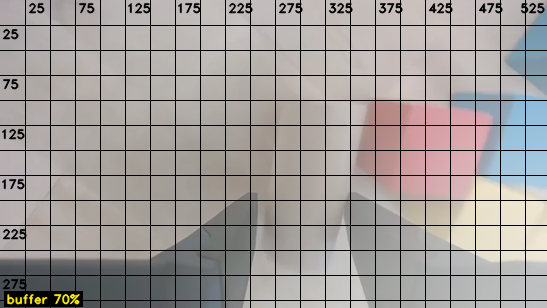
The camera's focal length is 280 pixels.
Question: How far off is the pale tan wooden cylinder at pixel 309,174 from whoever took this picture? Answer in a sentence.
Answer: The image puts the pale tan wooden cylinder at pixel 309,174 at a depth of 91 millimeters.

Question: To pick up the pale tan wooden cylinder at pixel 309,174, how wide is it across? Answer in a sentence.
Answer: The pale tan wooden cylinder at pixel 309,174 is approximately 29 millimeters in width.

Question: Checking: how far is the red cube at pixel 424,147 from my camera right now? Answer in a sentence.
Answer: Looking through the camera, the red cube at pixel 424,147 is about 89 millimeters away.

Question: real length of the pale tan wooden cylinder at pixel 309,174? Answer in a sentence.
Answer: Based on the photo, the length of the pale tan wooden cylinder at pixel 309,174 is estimated at 57 millimeters.

